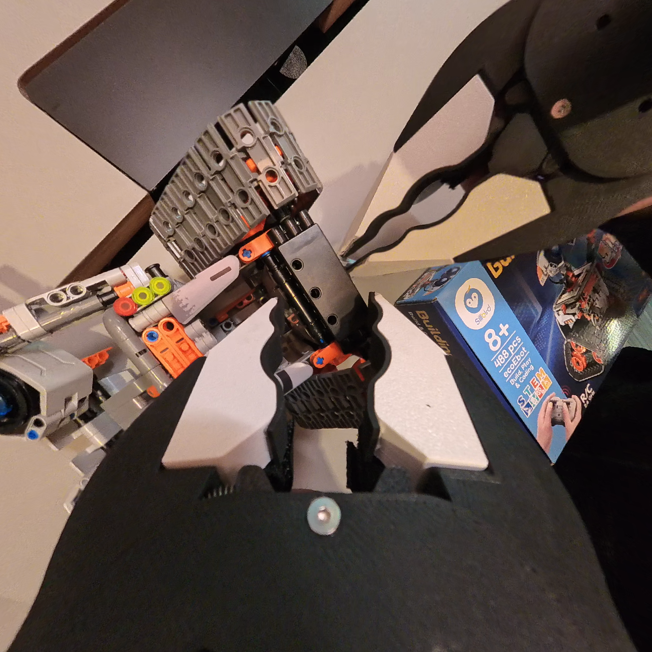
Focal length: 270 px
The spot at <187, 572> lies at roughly 4.3 centimetres from the camera.
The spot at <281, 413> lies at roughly 7.3 centimetres from the camera.
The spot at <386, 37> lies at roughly 27.6 centimetres from the camera.
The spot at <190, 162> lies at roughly 12.2 centimetres from the camera.
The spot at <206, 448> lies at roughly 6.4 centimetres from the camera.
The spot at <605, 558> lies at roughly 27.1 centimetres from the camera.
